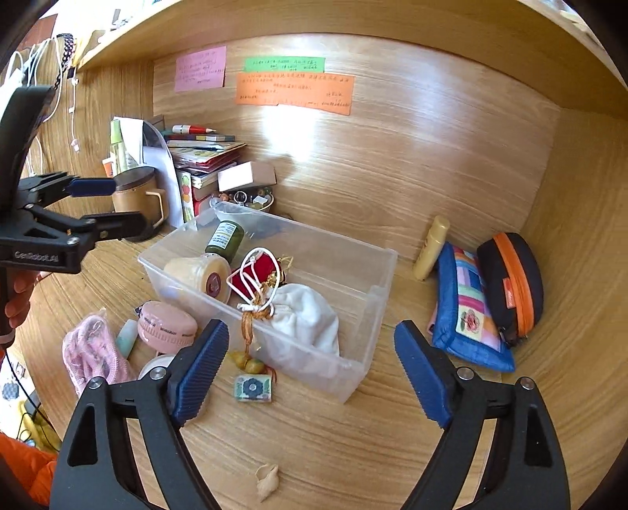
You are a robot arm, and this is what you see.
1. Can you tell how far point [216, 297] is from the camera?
Depth: 26 centimeters.
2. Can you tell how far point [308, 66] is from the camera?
Depth: 28 centimeters.
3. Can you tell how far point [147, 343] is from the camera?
Depth: 18 centimeters.
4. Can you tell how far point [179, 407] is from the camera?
Depth: 6 centimeters.
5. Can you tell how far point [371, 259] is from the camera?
Depth: 29 centimeters.
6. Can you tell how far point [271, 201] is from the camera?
Depth: 39 centimeters.
